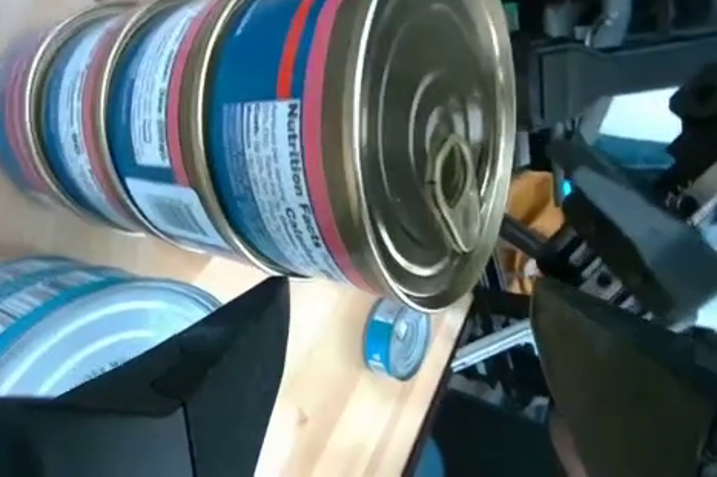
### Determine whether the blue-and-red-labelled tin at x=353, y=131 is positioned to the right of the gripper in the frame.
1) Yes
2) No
2

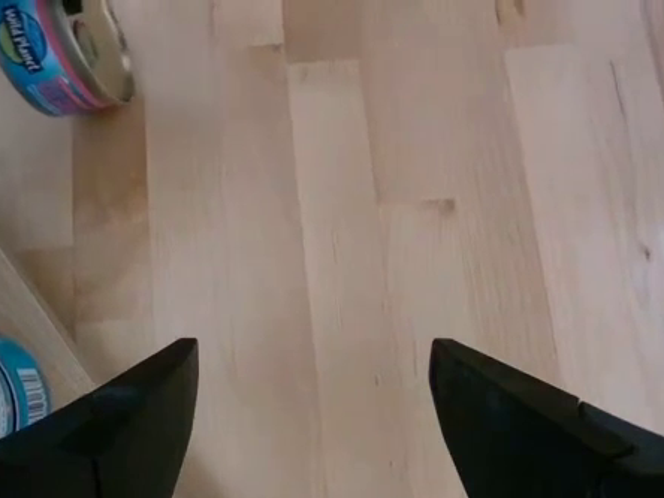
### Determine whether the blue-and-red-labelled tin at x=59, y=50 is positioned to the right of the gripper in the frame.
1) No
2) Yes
1

